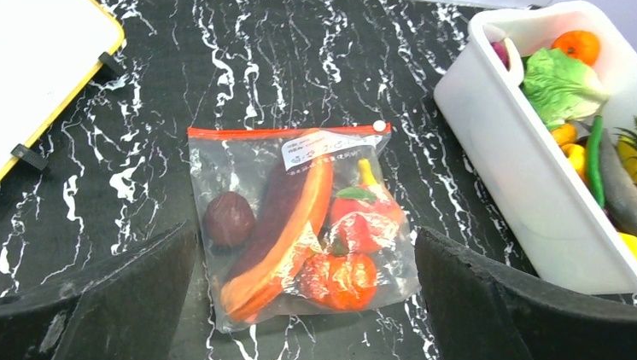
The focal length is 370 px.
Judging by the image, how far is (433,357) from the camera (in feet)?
1.45

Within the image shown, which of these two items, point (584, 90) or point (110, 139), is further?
point (584, 90)

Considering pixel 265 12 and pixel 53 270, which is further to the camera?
pixel 265 12

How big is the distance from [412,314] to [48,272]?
40.6 centimetres

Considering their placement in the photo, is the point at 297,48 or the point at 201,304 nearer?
the point at 201,304

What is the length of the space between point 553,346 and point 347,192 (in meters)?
0.34

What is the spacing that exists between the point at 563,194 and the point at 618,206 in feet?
0.47

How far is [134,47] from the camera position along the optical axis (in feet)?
1.60

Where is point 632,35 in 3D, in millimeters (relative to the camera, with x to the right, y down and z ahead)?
(593, -274, 710)

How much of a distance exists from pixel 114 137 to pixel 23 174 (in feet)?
0.32

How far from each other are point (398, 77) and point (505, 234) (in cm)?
30.2

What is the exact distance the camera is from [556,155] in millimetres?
443

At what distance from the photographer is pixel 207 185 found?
1.450 feet

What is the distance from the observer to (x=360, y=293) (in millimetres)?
351

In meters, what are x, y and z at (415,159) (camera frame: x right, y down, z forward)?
(0.146, -0.030, 0.563)

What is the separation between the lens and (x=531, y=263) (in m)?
0.54

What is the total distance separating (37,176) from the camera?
0.39 metres

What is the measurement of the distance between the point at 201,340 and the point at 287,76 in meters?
0.37

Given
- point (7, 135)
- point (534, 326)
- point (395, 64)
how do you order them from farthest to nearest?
1. point (395, 64)
2. point (7, 135)
3. point (534, 326)

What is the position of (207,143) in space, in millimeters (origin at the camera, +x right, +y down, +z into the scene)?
(-140, -46, 464)

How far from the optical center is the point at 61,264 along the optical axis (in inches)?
14.14

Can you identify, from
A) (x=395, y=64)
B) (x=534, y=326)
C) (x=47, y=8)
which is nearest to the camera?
(x=534, y=326)

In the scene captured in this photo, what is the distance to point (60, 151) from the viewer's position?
1.322 feet
